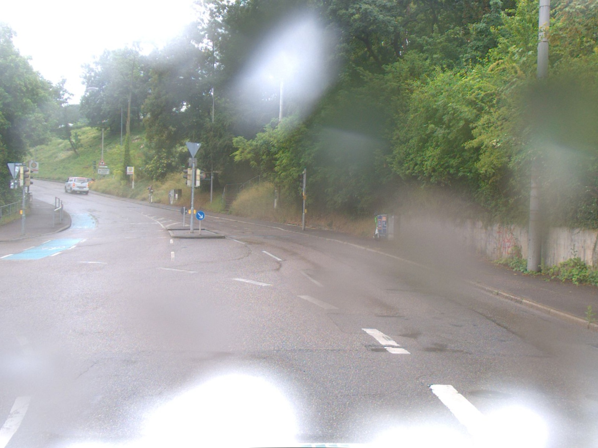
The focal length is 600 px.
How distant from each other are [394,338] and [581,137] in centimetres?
657

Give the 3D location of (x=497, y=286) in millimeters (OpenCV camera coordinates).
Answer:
(4174, 1250, 12734)

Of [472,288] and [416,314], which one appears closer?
[416,314]

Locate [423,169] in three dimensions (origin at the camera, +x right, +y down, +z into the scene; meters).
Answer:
(4.24, -1.77, 20.50)

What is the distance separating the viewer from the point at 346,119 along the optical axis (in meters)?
27.1

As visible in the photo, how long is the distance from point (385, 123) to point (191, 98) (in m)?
30.9

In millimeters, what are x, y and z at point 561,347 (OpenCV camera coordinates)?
(3344, 1500, 7694)

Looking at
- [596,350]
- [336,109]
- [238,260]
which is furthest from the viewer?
[336,109]

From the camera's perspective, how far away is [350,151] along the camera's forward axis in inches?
1005

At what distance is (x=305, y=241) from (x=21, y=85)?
68.6 ft

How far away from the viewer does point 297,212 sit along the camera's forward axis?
39042mm

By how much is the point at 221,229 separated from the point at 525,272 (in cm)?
2207

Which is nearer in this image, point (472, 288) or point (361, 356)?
point (361, 356)

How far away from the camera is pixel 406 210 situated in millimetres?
25836

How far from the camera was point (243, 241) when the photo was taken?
25517 millimetres

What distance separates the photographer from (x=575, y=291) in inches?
469

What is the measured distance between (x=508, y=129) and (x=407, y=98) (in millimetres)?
9227

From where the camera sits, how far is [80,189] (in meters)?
72.3

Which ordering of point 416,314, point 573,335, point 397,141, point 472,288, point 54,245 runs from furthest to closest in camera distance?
point 54,245 > point 397,141 > point 472,288 > point 416,314 > point 573,335

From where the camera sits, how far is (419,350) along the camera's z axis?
23.7 ft

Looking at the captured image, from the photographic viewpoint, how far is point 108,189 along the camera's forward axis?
75588 millimetres

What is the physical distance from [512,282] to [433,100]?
8095 mm

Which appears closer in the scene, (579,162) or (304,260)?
(579,162)
